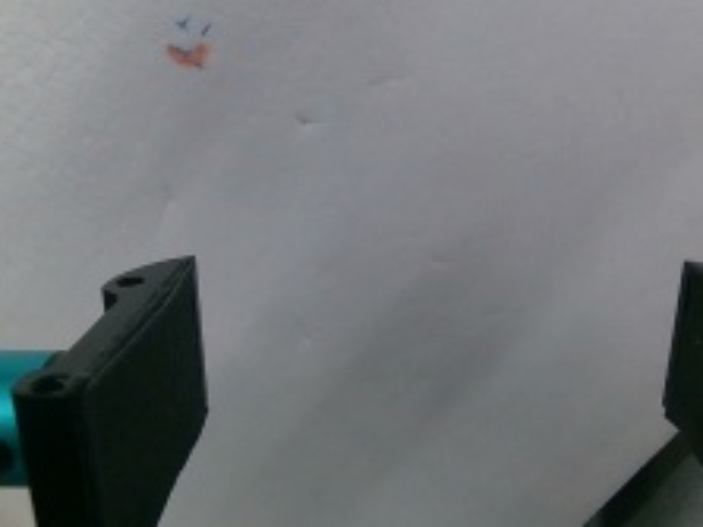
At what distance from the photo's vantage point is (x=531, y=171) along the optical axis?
0.498 feet

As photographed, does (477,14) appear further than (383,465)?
No

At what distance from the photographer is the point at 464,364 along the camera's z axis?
16.3cm

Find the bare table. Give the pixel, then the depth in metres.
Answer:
[458,127], 0.151 metres

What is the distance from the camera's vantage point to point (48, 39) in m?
0.156

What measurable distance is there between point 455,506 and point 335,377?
45mm

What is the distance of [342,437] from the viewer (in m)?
0.169

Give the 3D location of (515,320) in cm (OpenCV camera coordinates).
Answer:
(3.8, 1.3, 15.9)

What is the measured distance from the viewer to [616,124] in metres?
0.148

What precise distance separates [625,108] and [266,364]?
0.101 m

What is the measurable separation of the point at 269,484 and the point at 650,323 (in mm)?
101

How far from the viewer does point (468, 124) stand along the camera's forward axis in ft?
0.496

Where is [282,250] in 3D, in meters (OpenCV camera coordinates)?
(-0.016, -0.003, 0.161)

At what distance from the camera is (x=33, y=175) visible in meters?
0.163

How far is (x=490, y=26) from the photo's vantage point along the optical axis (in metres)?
0.146

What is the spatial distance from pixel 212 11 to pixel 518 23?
0.218ft
